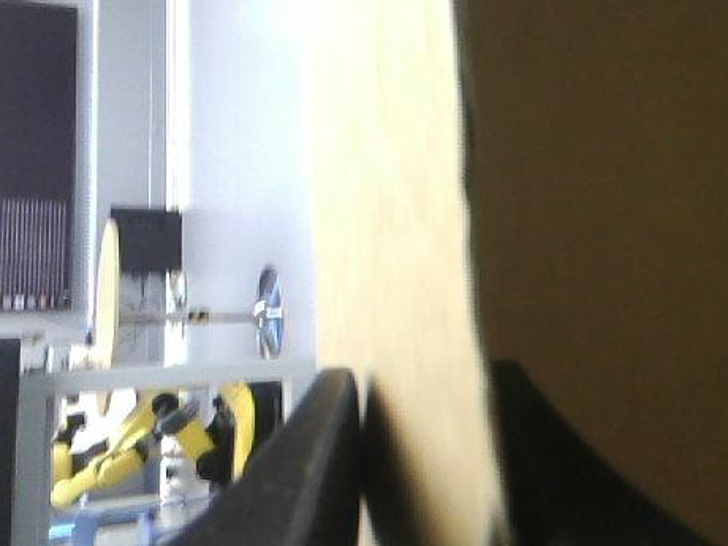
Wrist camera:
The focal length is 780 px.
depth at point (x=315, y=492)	8.4 cm
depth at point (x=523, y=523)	8.5 cm
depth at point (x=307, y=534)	7.7 cm
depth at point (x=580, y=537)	7.3 cm
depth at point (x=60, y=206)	341.3 cm
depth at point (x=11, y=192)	336.6 cm
